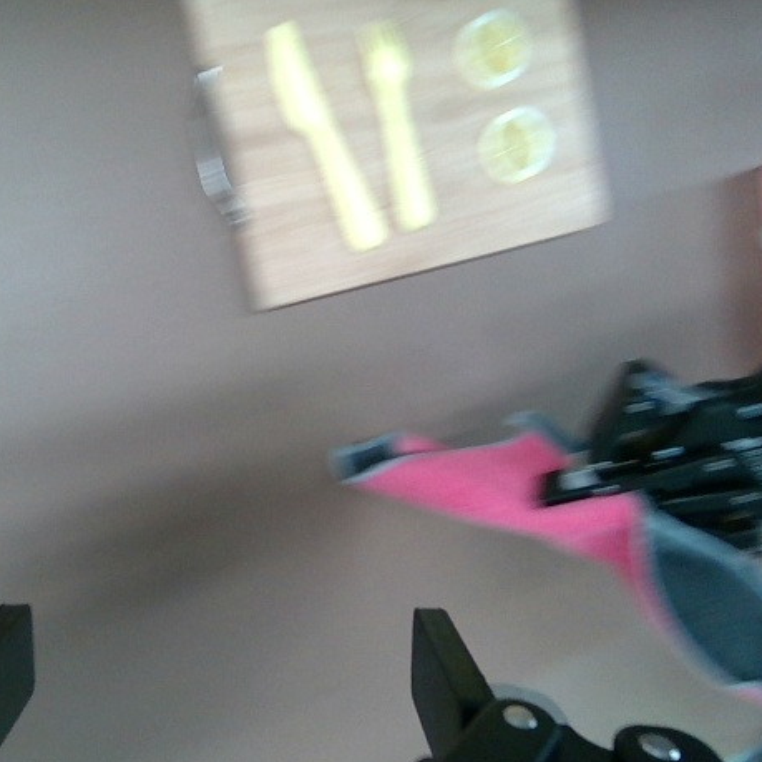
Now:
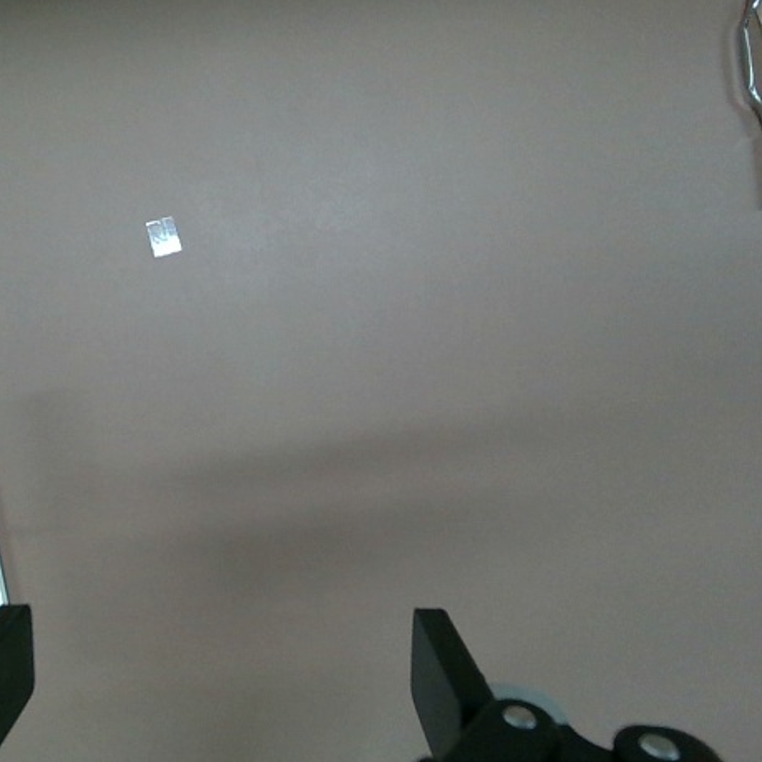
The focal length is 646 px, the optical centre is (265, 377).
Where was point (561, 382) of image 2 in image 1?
[37, 544]
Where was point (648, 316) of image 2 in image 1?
[131, 451]
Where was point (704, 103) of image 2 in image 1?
[160, 206]
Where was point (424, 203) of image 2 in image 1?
out of view
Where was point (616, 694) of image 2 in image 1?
out of view
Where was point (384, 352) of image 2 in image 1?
out of view
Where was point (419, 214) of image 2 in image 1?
out of view
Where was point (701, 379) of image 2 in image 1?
[200, 512]
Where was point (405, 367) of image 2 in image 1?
out of view
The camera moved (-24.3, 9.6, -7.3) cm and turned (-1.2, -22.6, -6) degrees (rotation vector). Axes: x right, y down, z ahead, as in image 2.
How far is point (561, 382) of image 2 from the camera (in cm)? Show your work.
Same point in image 1: (37, 544)
Lens distortion: small
With the camera's turn undone = (37, 544) rotated by (1.2, 22.6, 6) degrees = (286, 510)
Disparity in x = 286 - 561 = -275 px
Pixels from centre = 286 - 265 = 21 px
Depth = (focal length · move right - pixels from centre · move ahead) / disparity = (646 · (-24.3) - 21 · (-7.3)) / (-275) = (-15697.8 - (-153.3)) / (-275) = -15544.5 / (-275) = 56.5 cm
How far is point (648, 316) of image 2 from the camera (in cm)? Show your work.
Same point in image 1: (131, 451)
Lens distortion: small
With the camera's turn undone = (131, 451) rotated by (1.2, 22.6, 6) degrees = (382, 436)
Disparity in x = 382 - 648 = -266 px
Pixels from centre = 382 - 265 = 117 px
Depth = (focal length · move right - pixels from centre · move ahead) / disparity = (646 · (-24.3) - 117 · (-7.3)) / (-266) = (-15697.8 - (-854.1)) / (-266) = -14843.7 / (-266) = 55.8 cm
